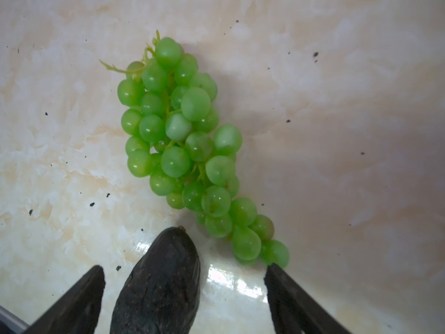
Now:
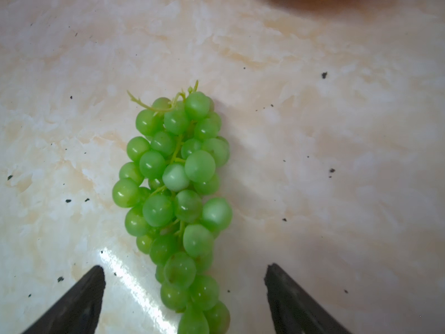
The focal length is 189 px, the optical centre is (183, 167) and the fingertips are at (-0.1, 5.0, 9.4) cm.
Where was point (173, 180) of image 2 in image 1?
[176, 130]
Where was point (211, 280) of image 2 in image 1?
[245, 200]
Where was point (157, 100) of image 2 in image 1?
[130, 65]
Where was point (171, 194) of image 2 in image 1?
[180, 145]
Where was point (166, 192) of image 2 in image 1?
[175, 145]
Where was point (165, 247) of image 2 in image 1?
[195, 192]
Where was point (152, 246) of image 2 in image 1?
[183, 197]
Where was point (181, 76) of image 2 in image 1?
[139, 38]
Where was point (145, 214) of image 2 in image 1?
[166, 169]
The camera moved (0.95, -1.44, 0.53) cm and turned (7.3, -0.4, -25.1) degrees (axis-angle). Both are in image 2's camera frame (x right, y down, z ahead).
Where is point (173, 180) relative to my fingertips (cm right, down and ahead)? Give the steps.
Same point in image 1: (176, 130)
Lens distortion: small, but non-square pixels can throw off triangulation
Estimated depth ~ 11.6 cm
Right of the camera = (x - centre x) * depth / focal length = (173 - 183) * 11.6 / 189 = -0.6 cm
Down from the camera = (y - centre y) * depth / focal length = (180 - 167) * 11.6 / 189 = 0.8 cm
Offset = (right, down, depth) - fingertips = (-0.6, 0.8, 11.6) - (-0.1, 5.0, 9.4) = (-0.5, -4.2, 2.2) cm
Between the fingers? no
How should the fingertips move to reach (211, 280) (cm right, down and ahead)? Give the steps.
Same point in image 1: (245, 200)
Lens distortion: small, but non-square pixels can throw off triangulation
Estimated depth ~ 11.9 cm
Right of the camera ~ 1.8 cm
Down from the camera ~ 6.7 cm
Offset = (right, down, depth) - fingertips = (1.8, 6.7, 11.9) - (-0.1, 5.0, 9.4) = (1.9, 1.7, 2.5) cm
Between the fingers? no
